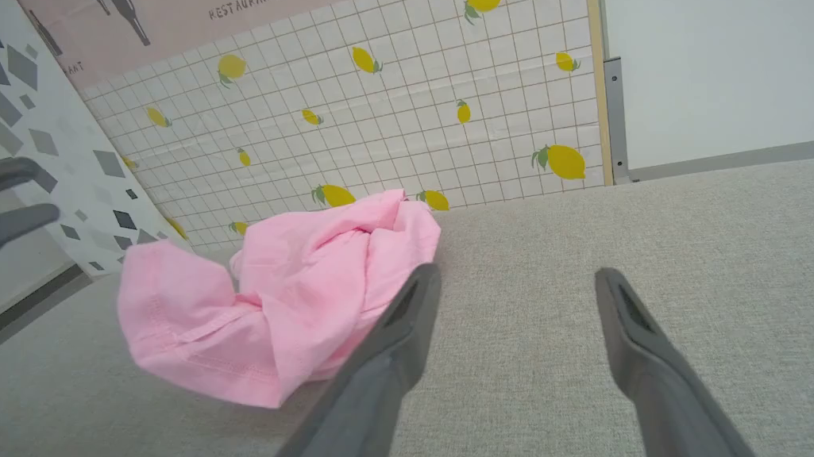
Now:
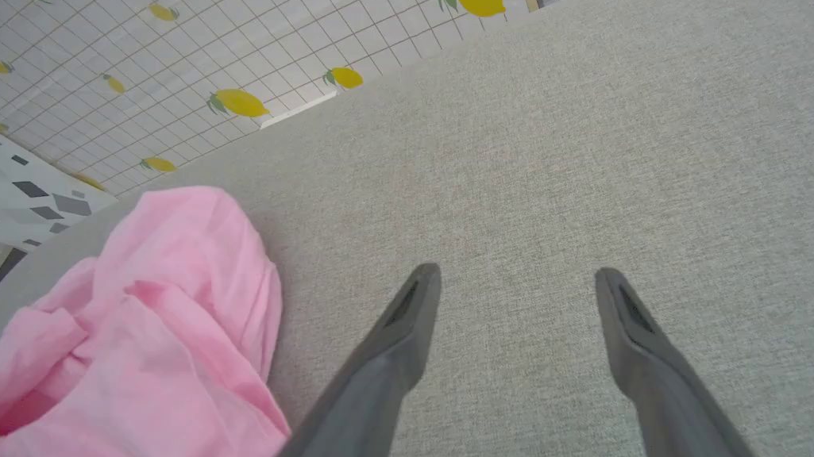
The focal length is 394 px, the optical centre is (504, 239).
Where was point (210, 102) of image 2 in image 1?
[314, 192]
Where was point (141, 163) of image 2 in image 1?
[230, 225]
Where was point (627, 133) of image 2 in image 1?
[740, 291]
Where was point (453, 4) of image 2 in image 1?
[542, 164]
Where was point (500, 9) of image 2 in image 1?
[580, 175]
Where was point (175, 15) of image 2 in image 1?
[319, 121]
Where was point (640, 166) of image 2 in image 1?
[755, 319]
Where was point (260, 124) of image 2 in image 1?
hidden
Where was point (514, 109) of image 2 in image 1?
[631, 252]
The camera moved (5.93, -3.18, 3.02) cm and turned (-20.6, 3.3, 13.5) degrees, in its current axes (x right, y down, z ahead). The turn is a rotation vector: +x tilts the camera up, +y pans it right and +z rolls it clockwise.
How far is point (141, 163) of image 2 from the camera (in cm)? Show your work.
Same point in image 1: (230, 225)
Lens distortion: too large to triangulate
Depth ~ 96.4 cm
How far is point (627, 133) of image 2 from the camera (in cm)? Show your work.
Same point in image 1: (740, 291)
Lens distortion: small
With the camera's turn undone = (740, 291) rotated by (20.6, -3.3, -13.5) degrees = (708, 94)
Shift in x = 708 - 627 = 81 px
Pixels from centre = 708 - 504 = 204 px
Depth = (focal length * move right - pixels from centre * move ahead) / shift = (394 * 5.93 - 204 * 3.02) / 81 = (2336.42 - 616.08) / 81 = 1720.34 / 81 = 21.2 cm
